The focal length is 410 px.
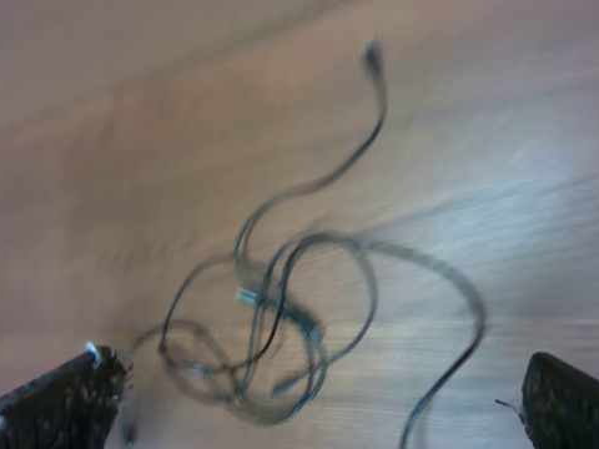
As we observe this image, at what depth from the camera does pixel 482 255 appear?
38.9cm

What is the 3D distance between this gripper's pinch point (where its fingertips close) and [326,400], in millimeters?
389

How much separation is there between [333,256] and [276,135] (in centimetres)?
16.9

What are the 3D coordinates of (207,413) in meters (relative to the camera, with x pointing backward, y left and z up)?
(-0.515, 0.114, -0.237)

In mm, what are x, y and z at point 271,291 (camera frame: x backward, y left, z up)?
(-492, 33, -80)

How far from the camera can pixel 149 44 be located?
22.00 inches

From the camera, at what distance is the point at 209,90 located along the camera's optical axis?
0.565 m

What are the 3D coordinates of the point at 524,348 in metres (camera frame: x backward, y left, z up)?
(-0.365, -0.212, -0.117)

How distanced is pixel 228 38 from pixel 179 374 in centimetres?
45.1

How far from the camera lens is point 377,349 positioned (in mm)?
428

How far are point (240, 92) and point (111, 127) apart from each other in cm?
23.6

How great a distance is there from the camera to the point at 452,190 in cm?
40.8

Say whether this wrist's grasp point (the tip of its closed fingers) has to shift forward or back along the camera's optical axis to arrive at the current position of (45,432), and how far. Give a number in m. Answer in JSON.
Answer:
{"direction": "back", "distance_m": 0.024}

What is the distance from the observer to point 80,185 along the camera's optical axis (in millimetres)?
663

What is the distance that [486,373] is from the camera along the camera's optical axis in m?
0.378

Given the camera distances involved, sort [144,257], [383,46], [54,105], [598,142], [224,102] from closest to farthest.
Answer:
[598,142] → [383,46] → [224,102] → [144,257] → [54,105]

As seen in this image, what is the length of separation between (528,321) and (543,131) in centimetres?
18.3

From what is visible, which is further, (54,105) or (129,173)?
(54,105)

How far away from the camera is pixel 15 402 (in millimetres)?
71

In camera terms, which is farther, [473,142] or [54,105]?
[54,105]

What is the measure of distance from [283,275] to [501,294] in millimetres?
239

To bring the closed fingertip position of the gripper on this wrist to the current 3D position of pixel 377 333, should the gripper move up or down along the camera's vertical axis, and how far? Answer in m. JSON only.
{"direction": "down", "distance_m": 0.083}

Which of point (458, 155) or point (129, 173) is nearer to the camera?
point (458, 155)

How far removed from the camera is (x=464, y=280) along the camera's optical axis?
0.395 meters

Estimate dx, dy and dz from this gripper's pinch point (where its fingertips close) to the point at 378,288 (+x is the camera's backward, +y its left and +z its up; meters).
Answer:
(-0.339, -0.079, -0.035)

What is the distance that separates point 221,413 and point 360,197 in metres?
0.315

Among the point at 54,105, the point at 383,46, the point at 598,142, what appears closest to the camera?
the point at 598,142
